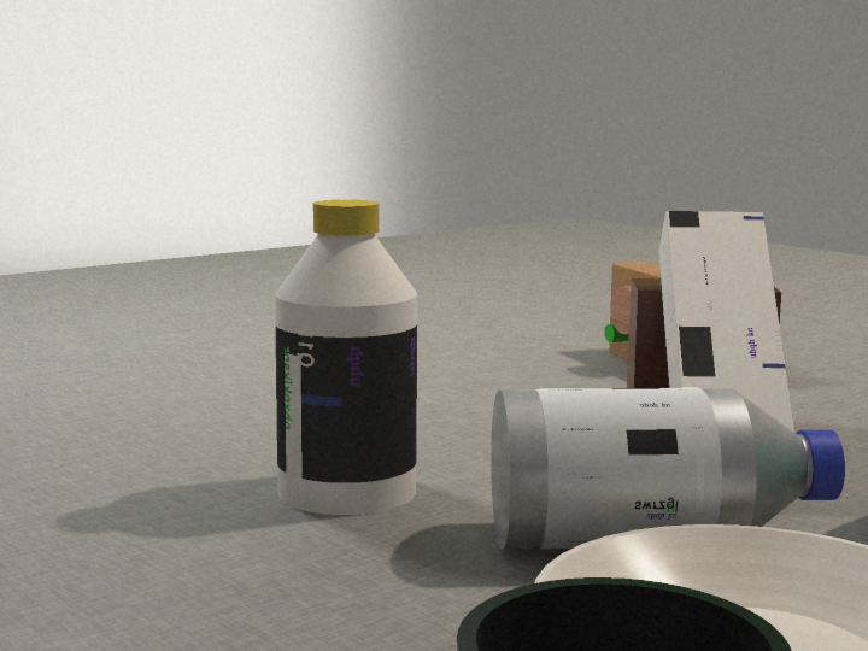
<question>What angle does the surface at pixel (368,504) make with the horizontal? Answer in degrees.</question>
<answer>90</answer>
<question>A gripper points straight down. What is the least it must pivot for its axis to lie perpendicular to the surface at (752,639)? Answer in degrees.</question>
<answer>89</answer>
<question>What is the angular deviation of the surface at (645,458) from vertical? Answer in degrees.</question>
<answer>23</answer>
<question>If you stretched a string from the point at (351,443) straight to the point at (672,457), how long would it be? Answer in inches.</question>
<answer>6</answer>
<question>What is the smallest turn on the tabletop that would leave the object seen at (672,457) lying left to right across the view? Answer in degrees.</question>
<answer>4</answer>
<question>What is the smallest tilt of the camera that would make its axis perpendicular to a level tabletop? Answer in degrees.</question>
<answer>79</answer>
